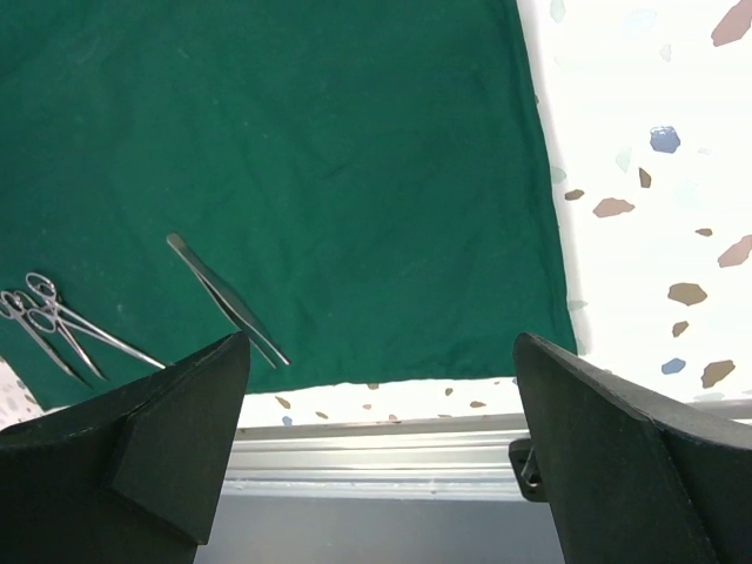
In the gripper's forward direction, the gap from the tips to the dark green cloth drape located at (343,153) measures 6.4 inches.
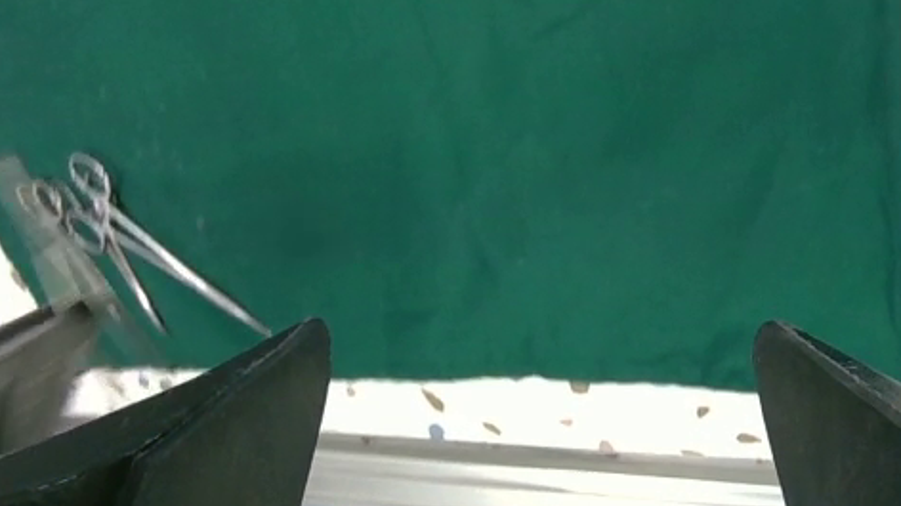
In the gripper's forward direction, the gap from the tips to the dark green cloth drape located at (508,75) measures 6.7 inches.
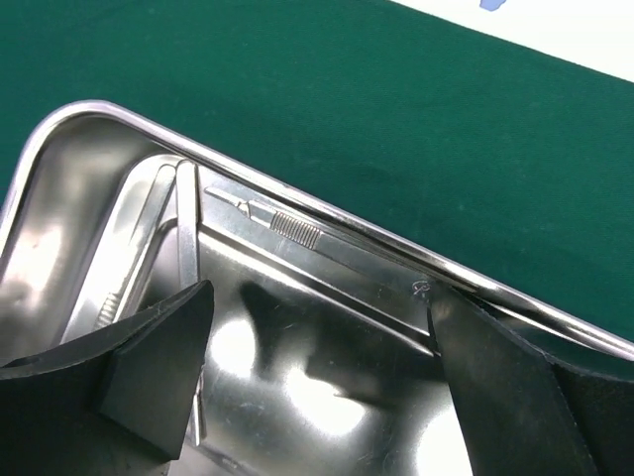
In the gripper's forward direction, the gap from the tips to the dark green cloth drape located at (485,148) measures 1.6 inches.
